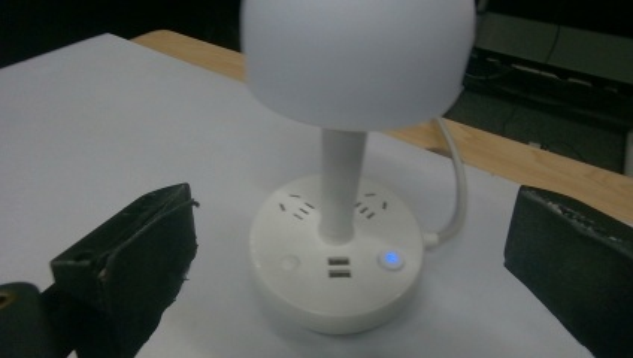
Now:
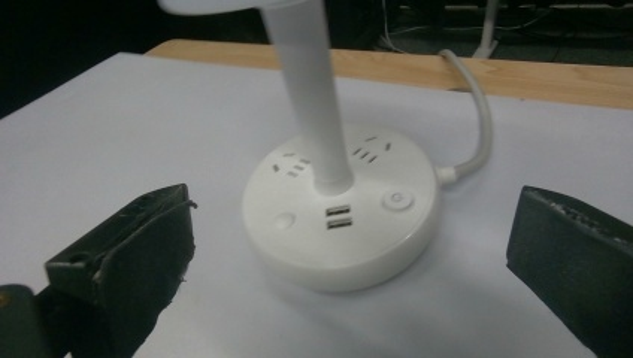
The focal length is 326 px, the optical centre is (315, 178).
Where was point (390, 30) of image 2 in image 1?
hidden
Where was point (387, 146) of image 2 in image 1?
[384, 205]
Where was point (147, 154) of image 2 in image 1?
[140, 158]
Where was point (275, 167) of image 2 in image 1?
[281, 206]
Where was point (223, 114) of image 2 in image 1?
[222, 130]
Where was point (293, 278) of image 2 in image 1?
[292, 317]
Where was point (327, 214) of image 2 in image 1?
[329, 262]
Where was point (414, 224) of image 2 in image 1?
[403, 284]
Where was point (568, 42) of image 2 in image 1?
[521, 101]
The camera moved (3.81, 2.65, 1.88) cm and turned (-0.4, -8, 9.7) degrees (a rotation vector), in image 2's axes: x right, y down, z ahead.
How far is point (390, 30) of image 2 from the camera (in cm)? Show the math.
Same point in image 1: hidden, so can't triangulate
Depth by eye ≈ 182.1 cm
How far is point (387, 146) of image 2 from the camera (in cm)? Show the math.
Same point in image 1: (384, 205)
Lens distortion: small
Corrected for the turn = (384, 205) rotated by (0.4, 8, -9.7) degrees = (437, 187)
Disparity in x = 437 − 387 = 50 px
Pixels from centre = 437 − 315 = 122 px
Depth = (focal length × move right − pixels from centre × move ahead) / disparity = (326 × 3.81 − 122 × 1.88) / 50 = (1242.06 − 229.36) / 50 = 1012.7 / 50 = 20.3 cm
